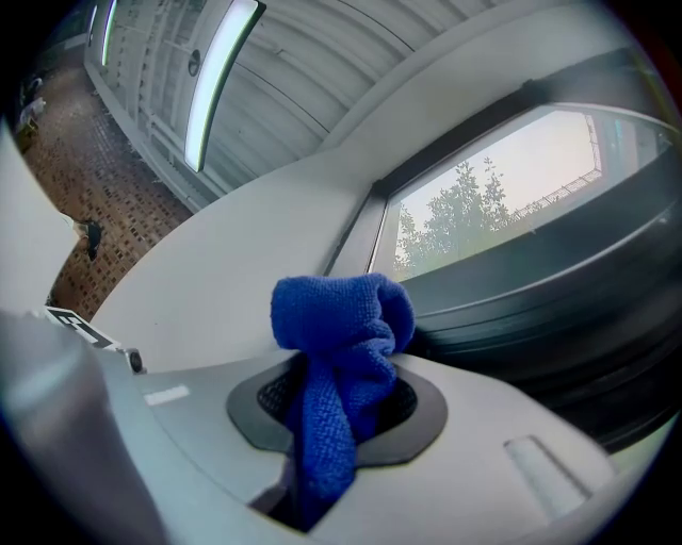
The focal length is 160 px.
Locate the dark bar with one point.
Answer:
[545,308]

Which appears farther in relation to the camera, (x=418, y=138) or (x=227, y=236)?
(x=418, y=138)

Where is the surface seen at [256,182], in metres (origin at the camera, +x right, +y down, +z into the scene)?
(-0.201, -0.207, 0.330)

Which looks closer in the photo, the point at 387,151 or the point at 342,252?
the point at 342,252

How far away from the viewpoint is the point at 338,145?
780mm

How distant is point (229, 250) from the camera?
0.250 meters

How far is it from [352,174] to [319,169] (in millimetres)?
234

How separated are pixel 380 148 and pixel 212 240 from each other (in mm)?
815

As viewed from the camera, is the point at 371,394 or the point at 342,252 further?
the point at 342,252

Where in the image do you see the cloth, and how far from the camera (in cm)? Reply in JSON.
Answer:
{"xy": [340, 339], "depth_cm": 7.5}

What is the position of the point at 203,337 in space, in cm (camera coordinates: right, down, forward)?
(-20.0, 10.0, 18.0)

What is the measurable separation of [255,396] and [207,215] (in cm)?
31.7

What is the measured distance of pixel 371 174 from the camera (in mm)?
780

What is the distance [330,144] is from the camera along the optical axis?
791mm

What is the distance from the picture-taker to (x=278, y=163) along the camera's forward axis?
3.695 ft

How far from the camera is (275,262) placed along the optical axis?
0.306 meters

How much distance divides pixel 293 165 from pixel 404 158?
56.0cm

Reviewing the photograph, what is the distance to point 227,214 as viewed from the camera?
26.4 cm

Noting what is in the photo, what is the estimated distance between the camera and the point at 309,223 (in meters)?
0.405
